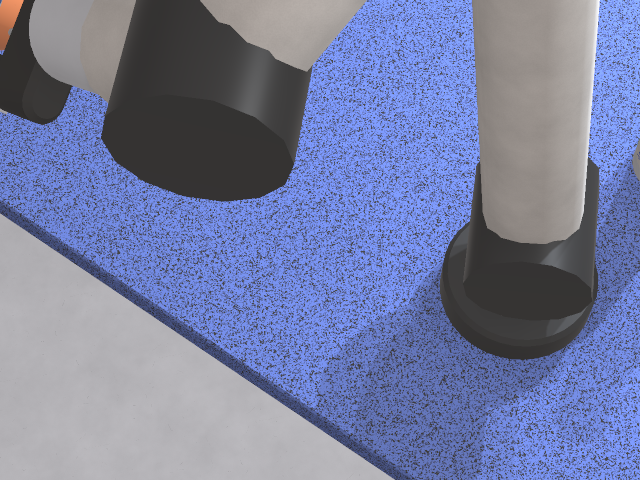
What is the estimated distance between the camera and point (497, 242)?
100.8 cm

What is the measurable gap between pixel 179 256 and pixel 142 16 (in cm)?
50.3

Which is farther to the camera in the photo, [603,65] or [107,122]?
[603,65]

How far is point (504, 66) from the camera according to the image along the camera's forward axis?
2.691 ft

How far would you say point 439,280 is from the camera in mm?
1155

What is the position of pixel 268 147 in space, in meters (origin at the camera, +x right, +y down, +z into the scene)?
(-0.025, -0.045, 0.666)

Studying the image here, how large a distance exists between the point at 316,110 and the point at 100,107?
0.20m

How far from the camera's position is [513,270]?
100.5 centimetres

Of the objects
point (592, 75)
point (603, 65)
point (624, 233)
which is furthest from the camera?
point (603, 65)

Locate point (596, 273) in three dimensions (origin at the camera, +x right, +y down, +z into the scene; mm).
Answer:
(227, 27, 1122)

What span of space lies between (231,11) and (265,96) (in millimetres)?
44

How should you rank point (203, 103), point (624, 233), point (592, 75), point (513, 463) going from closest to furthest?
point (203, 103) < point (592, 75) < point (513, 463) < point (624, 233)

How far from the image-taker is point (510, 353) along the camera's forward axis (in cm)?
110.7

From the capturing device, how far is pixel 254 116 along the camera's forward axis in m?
0.64

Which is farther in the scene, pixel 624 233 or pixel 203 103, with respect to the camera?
pixel 624 233

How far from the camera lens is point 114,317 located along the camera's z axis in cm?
198.5

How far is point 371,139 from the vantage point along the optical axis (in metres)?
1.22

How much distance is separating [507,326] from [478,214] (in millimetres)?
110

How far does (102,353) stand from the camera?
195.8 cm

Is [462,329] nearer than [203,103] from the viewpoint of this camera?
No

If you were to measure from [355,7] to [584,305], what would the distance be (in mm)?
442

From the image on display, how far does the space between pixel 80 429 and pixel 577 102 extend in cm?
120.9

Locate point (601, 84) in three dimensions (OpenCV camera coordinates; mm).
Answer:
(257, -142, 1249)
